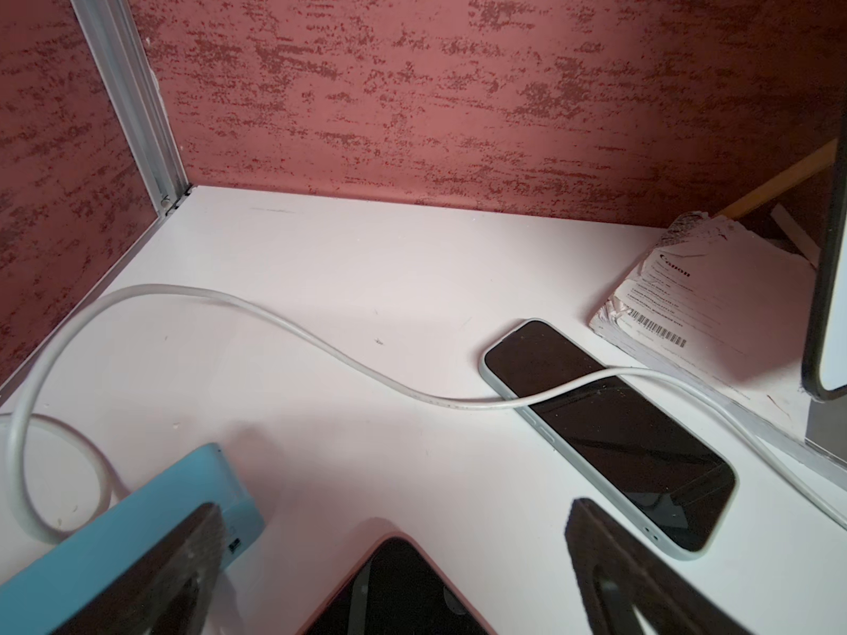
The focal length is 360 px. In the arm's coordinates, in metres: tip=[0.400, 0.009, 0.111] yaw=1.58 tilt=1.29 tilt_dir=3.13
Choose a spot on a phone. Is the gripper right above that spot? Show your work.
Phone: pixel (662, 477)
Where the gripper would land: (379, 598)
Offset right in the image ≈ 0.160 m
Offset up in the image ≈ 0.055 m
Image right, in the arm's axes = (cos(yaw), sin(yaw)) = (cos(1.58), sin(1.58)) = (-0.009, 1.000)
Image up, in the arm's axes = (-sin(yaw), cos(yaw)) = (-1.000, -0.009)
Move = offset right × image right + offset up × image up = 0.160 × (-0.009, 1.000) + 0.055 × (-1.000, -0.009) = (-0.056, 0.160) m
New position = tip + move = (0.400, 0.009) + (-0.056, 0.160) = (0.344, 0.169) m
Length of the move = √((-0.056)² + 0.160²) = 0.170 m
Lined up (within 0.02 m)? 0.170 ≥ 0.02, so no
